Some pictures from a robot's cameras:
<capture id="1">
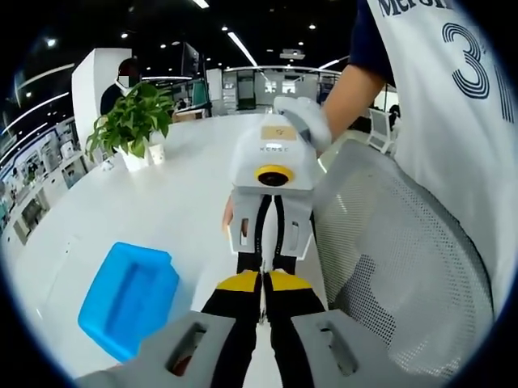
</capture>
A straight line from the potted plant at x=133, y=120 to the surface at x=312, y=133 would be 0.55 meters long.
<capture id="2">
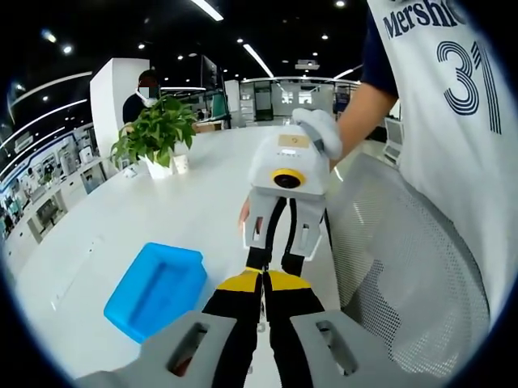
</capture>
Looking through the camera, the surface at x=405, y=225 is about 0.18 meters away.
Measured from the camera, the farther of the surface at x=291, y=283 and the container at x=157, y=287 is the container at x=157, y=287.
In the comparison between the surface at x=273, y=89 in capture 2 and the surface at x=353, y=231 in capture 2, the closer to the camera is the surface at x=353, y=231 in capture 2.
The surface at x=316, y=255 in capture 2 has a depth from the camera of 0.28 meters.
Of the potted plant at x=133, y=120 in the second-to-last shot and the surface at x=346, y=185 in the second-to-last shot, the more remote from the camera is the potted plant at x=133, y=120 in the second-to-last shot.
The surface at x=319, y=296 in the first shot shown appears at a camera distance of 0.19 meters.
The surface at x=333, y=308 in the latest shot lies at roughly 0.18 meters from the camera.
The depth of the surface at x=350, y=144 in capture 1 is 0.28 meters.
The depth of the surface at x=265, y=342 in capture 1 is 0.14 meters.
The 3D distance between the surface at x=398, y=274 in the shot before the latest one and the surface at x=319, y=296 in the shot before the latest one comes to 0.11 meters.
